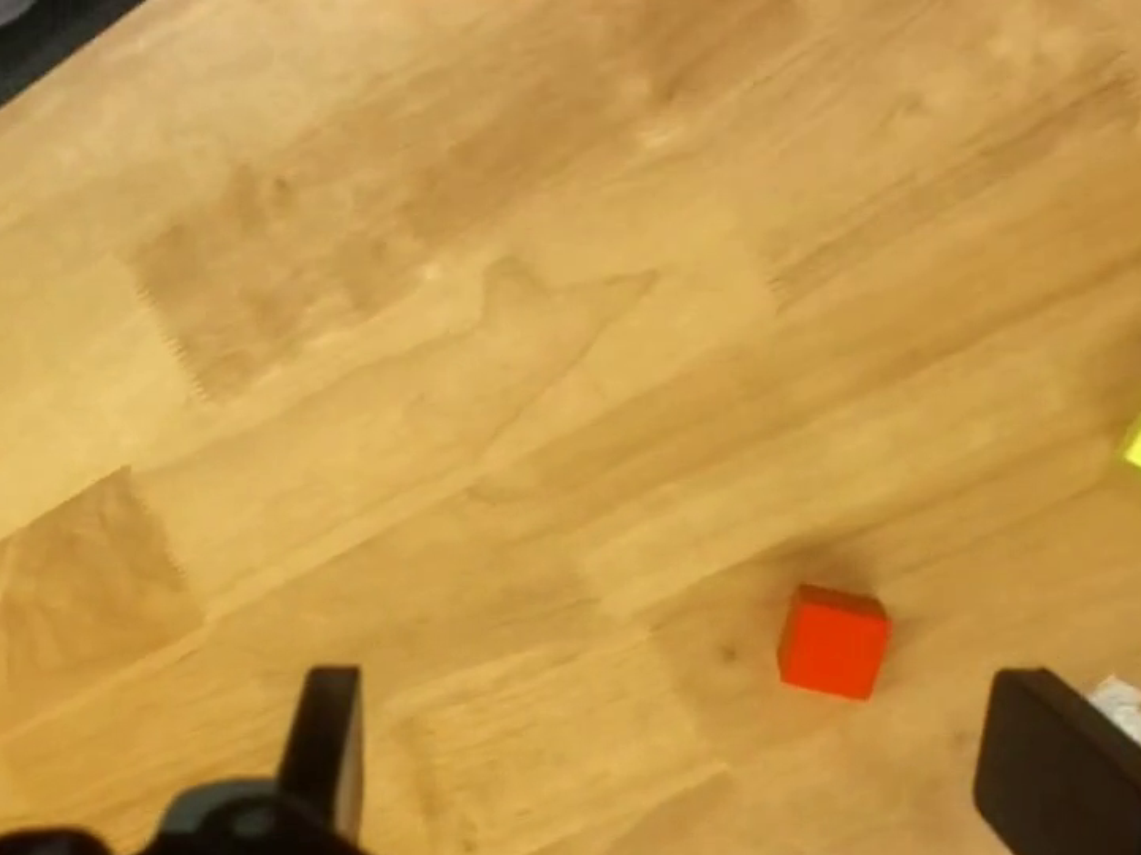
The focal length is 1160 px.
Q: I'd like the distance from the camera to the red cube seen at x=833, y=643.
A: 423 mm
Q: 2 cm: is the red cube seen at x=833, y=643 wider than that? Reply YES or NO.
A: YES
